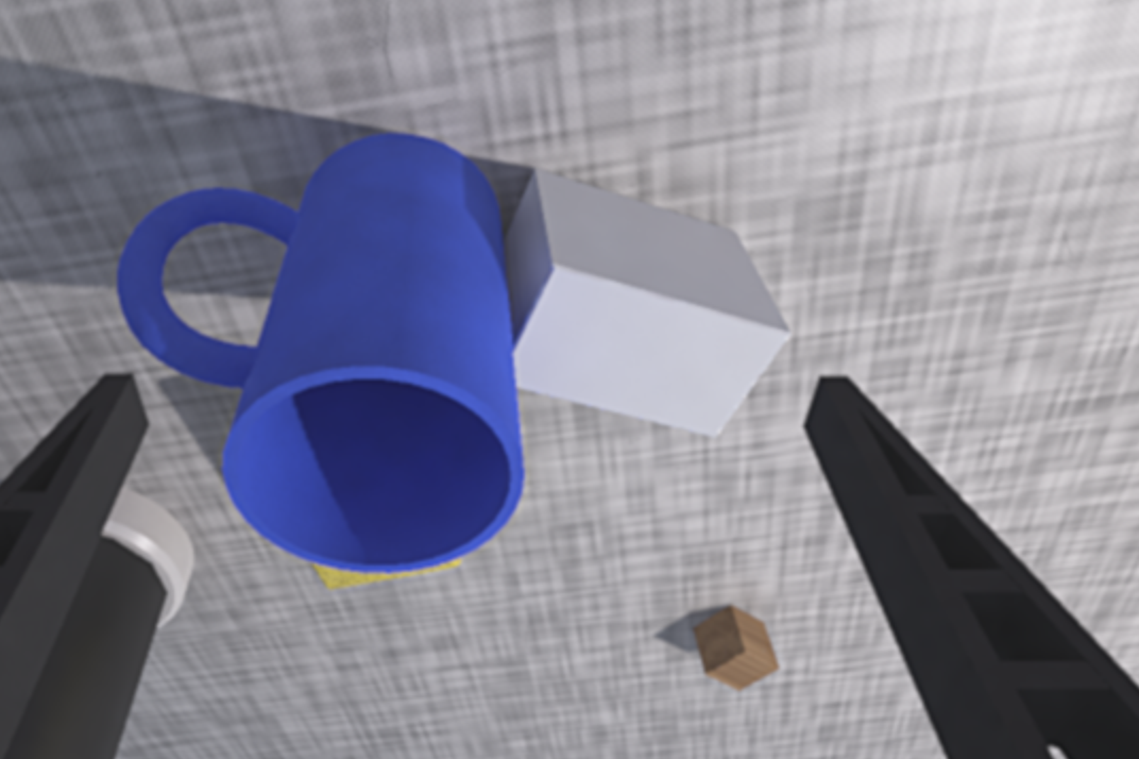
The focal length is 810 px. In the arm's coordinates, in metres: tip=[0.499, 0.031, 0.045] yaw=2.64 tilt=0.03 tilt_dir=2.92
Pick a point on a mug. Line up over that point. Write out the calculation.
Mug: at (360, 311)
Going straight down, the gripper lands at: (464, 64)
Offset right in the picture ≈ -0.022 m
Offset up in the picture ≈ -0.021 m
Picture right, in the arm's axes = (cos(yaw), sin(yaw)) = (cos(2.64), sin(2.64)) = (-0.877, 0.481)
Picture up, in the arm's axes = (-sin(yaw), cos(yaw)) = (-0.481, -0.877)
Move = offset right × picture right + offset up × picture up = -0.022 × (-0.877, 0.481) + (-0.021) × (-0.481, -0.877) = (0.029, 0.008) m
New position = tip + move = (0.499, 0.031) + (0.029, 0.008) = (0.528, 0.039) m
Length of the move = √(0.029² + 0.008²) = 0.030 m
Already lined up (within 0.02 m)? 0.030 ≥ 0.02, so no
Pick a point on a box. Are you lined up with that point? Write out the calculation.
Box: at (634, 307)
Going straight down, the gripper lands at: (464, 64)
Offset right in the picture ≈ 0.045 m
Offset up in the picture ≈ -0.046 m
Picture right, in the arm's axes = (cos(yaw), sin(yaw)) = (cos(2.64), sin(2.64)) = (-0.877, 0.481)
Picture up, in the arm's axes = (-sin(yaw), cos(yaw)) = (-0.481, -0.877)
Move = offset right × picture right + offset up × picture up = 0.045 × (-0.877, 0.481) + (-0.046) × (-0.481, -0.877) = (-0.017, 0.062) m
New position = tip + move = (0.499, 0.031) + (-0.017, 0.062) = (0.482, 0.093) m
Length of the move = √((-0.017)² + 0.062²) = 0.064 m
Lined up (within 0.02 m)? 0.064 ≥ 0.02, so no
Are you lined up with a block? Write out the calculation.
Block: at (736, 647)
Going straight down, the gripper lands at: (464, 64)
Offset right in the picture ≈ 0.126 m
Offset up in the picture ≈ -0.269 m
Picture right, in the arm's axes = (cos(yaw), sin(yaw)) = (cos(2.64), sin(2.64)) = (-0.877, 0.481)
Picture up, in the arm's axes = (-sin(yaw), cos(yaw)) = (-0.481, -0.877)
Move = offset right × picture right + offset up × picture up = 0.126 × (-0.877, 0.481) + (-0.269) × (-0.481, -0.877) = (0.019, 0.297) m
New position = tip + move = (0.499, 0.031) + (0.019, 0.297) = (0.518, 0.328) m
Length of the move = √(0.019² + 0.297²) = 0.298 m
Lined up (within 0.02 m)? 0.298 ≥ 0.02, so no
